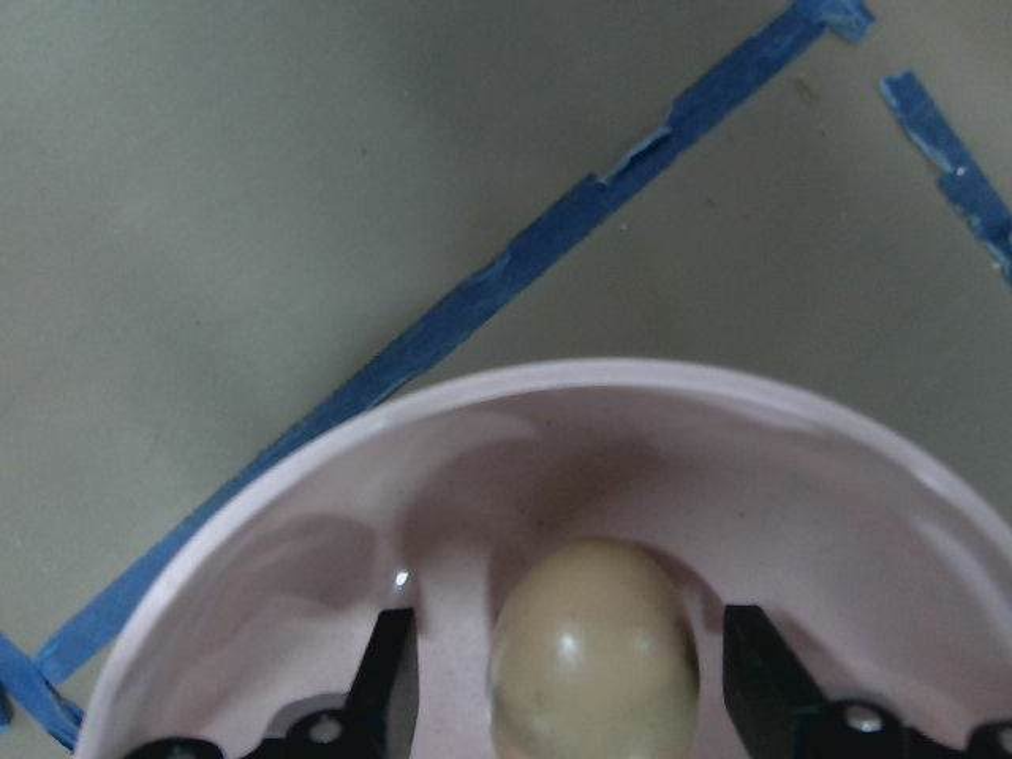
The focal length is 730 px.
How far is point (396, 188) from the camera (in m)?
0.157
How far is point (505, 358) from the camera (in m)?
0.162
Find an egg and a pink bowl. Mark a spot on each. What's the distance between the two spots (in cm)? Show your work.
Egg: at (592, 664), depth ≈ 13.9 cm
Pink bowl: at (775, 498), depth ≈ 15.3 cm
Difference across the image ≈ 4.9 cm
Depth difference = 15.3 − 13.9 = 1.4 cm
Total distance = √(difference across the image² + depth difference²) = √(4.9² + 1.4²) = 5.1 cm
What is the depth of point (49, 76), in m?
0.150
